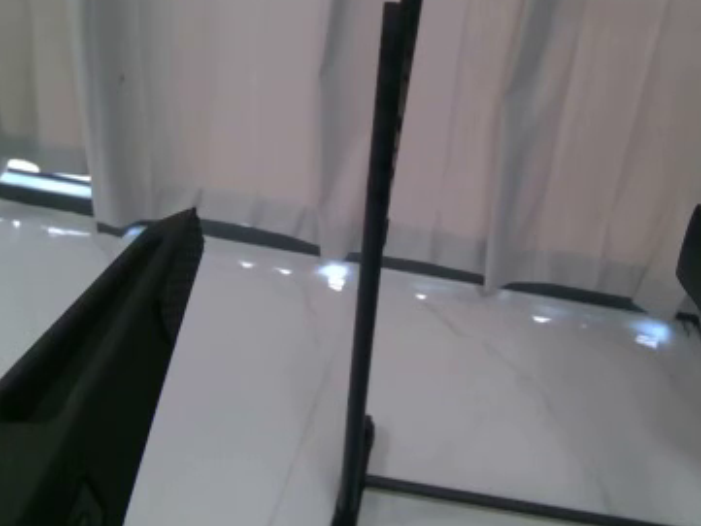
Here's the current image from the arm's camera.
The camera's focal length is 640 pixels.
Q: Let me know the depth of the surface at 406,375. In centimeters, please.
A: It's 124.7 centimeters away.
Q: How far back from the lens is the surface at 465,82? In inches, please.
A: 53.3 inches or so.
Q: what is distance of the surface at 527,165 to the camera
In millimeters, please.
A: I'd say 1411 millimeters.
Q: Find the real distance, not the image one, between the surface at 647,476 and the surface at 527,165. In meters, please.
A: It's about 0.694 meters.
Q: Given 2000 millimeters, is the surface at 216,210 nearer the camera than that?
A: yes
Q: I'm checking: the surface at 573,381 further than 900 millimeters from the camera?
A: yes
